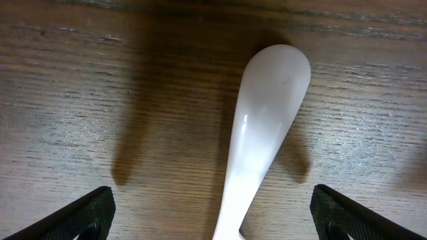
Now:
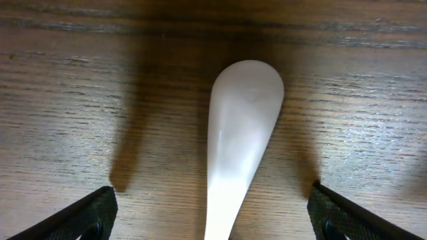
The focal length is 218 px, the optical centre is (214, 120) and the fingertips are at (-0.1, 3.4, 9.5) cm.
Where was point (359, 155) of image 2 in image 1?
[369, 142]
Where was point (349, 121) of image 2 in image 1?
[363, 108]
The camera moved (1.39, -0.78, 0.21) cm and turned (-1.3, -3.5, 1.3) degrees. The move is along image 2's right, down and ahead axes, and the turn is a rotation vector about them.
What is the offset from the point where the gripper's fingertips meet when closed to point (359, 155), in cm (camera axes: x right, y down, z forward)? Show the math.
In image 1: (369, 142)
Lens distortion: small
Corrected for the turn = (369, 142) rotated by (1.3, 3.5, -1.3) degrees = (390, 134)
Shift in x = 390 − 359 = 31 px
Pixels from centre = 390 − 214 = 176 px
Depth = (focal length × move right − pixels from centre × move ahead) / shift = (218 × 1.39 − 176 × 0.21) / 31 = (303.02 − 36.96) / 31 = 266.06 / 31 = 8.6 cm
Right of the camera = (x − centre x) × depth / focal length = (359 − 214) × 8.6 / 218 = 5.7 cm
Down from the camera = (y − centre y) × depth / focal length = (155 − 120) × 8.6 / 218 = 1.4 cm
From the fingertips = (right, down, depth) − fingertips = (5.7, 1.4, 8.6) − (-0.1, 3.4, 9.5) = (5.8, -2.0, -0.9) cm
Between the fingers? no
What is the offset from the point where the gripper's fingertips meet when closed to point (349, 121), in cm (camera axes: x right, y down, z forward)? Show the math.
In image 1: (363, 108)
Lens distortion: small
Corrected for the turn = (363, 108) rotated by (1.3, 3.5, -1.3) degrees = (383, 99)
Shift in x = 383 − 349 = 34 px
Pixels from centre = 383 − 214 = 169 px
Depth = (focal length × move right − pixels from centre × move ahead) / shift = (218 × 1.39 − 169 × 0.21) / 34 = (303.02 − 35.49) / 34 = 267.53 / 34 = 7.9 cm
Right of the camera = (x − centre x) × depth / focal length = (349 − 214) × 7.9 / 218 = 4.9 cm
Down from the camera = (y − centre y) × depth / focal length = (121 − 120) × 7.9 / 218 = 0.0 cm
From the fingertips = (right, down, depth) − fingertips = (4.9, 0.0, 7.9) − (-0.1, 3.4, 9.5) = (5.0, -3.4, -1.6) cm
Between the fingers? no
